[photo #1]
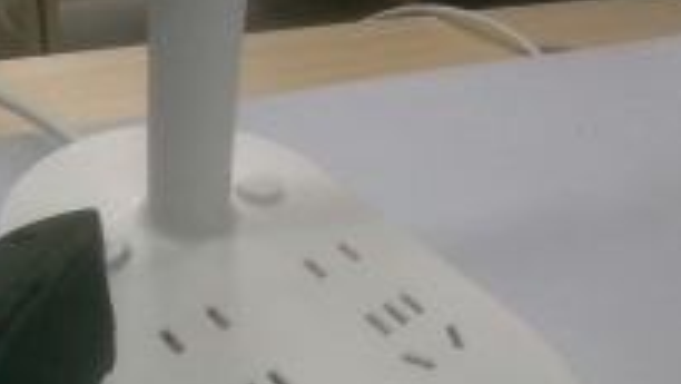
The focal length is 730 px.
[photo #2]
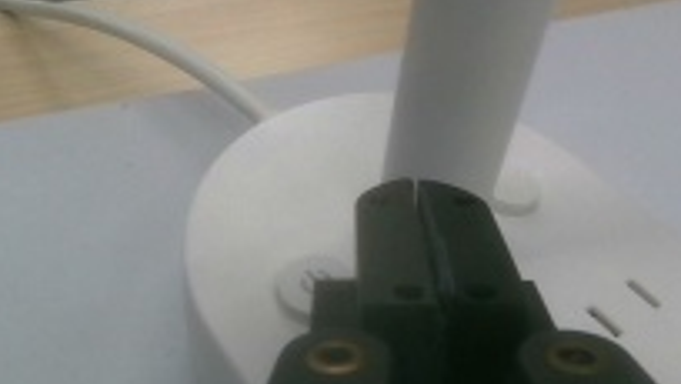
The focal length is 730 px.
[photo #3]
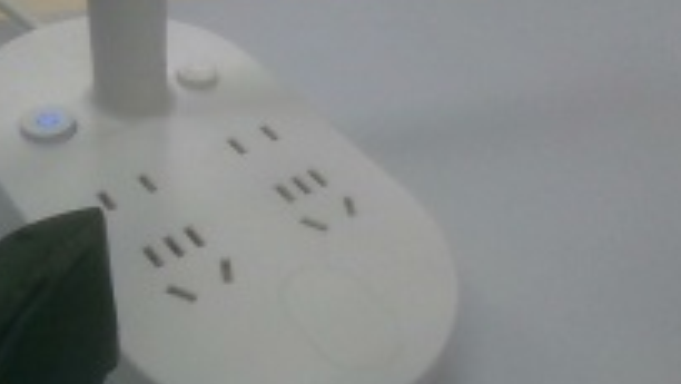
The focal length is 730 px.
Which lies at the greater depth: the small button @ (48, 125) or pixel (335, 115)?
Pixel (335, 115) is deeper.

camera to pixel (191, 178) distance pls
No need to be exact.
21 cm.

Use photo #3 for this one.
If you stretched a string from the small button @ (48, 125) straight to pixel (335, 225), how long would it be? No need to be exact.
roughly 9 cm

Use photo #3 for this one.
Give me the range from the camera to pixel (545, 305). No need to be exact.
24 cm or so.

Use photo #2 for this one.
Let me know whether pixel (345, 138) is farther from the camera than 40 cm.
no

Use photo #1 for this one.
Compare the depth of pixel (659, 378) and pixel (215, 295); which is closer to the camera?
Pixel (215, 295) is closer to the camera.

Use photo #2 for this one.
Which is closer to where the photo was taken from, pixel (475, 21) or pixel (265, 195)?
Pixel (475, 21) is closer to the camera.

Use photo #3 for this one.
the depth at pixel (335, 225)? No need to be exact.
Depth: 21 cm.

